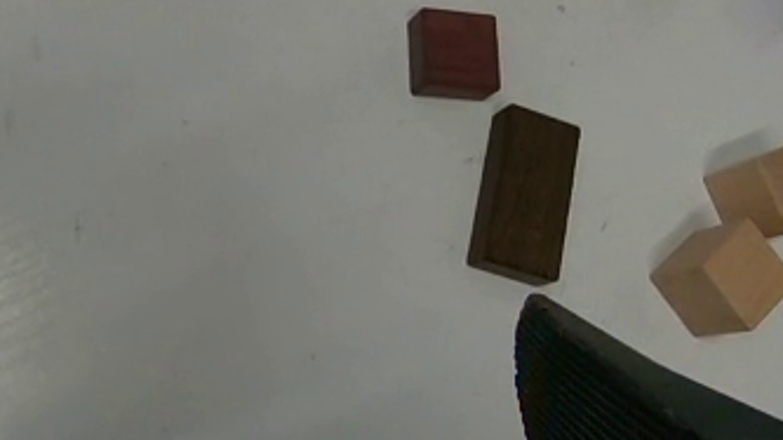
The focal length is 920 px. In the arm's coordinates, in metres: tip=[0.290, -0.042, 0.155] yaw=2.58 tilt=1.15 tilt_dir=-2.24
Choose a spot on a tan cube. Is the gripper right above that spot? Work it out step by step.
Tan cube: pixel (725, 276)
Where the gripper would land: (148, 374)
Offset right in the picture ≈ 0.199 m
Offset up in the picture ≈ 0.039 m
Picture right, in the arm's axes = (cos(yaw), sin(yaw)) = (cos(2.58), sin(2.58)) = (-0.846, 0.533)
Picture up, in the arm's axes = (-sin(yaw), cos(yaw)) = (-0.533, -0.846)
Move = offset right × picture right + offset up × picture up = 0.199 × (-0.846, 0.533) + 0.039 × (-0.533, -0.846) = (-0.189, 0.073) m
New position = tip + move = (0.290, -0.042) + (-0.189, 0.073) = (0.101, 0.031) m
Length of the move = √((-0.189)² + 0.073²) = 0.203 m
Lined up (within 0.02 m)? 0.203 ≥ 0.02, so no
